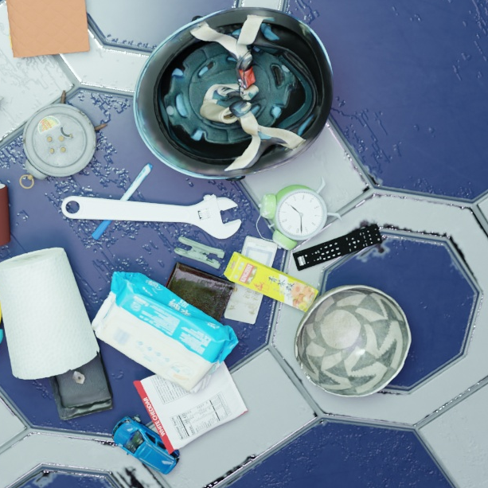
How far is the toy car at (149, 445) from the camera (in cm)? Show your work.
Opposite edges: (116, 423), (174, 467)
Physical size across the view ≈ 11.7 cm
Size in pixels = √((174 - 116)² + (467 - 423)²) = 73 px
Focal length ≈ 730 px
Distance = focal length × physical size / size in pixels = 730 × 11.7 / 73 = 117.0 cm
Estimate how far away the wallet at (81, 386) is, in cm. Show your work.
Opposite edges: (97, 353), (111, 408)
Physical size across the view ≈ 8.8 cm
Size in pixels = √((111 - 97)² + (408 - 353)²) = 57 px
Distance = focal length × physical size / size in pixels = 730 × 8.8 / 57 = 112.7 cm
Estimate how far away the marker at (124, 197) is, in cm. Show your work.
Opposite edges: (151, 164), (93, 239)
Physical size across the view ≈ 14.3 cm
Size in pixels = √((151 - 93)² + (239 - 164)²) = 95 px
Distance = focal length × physical size / size in pixels = 730 × 14.3 / 95 = 109.9 cm
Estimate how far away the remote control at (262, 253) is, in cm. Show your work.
Opposite edges: (262, 238), (238, 321)
Physical size across the view ≈ 13.5 cm
Size in pixels = √((262 - 238)² + (321 - 238)²) = 86 px
Distance = focal length × physical size / size in pixels = 730 × 13.5 / 86 = 114.6 cm
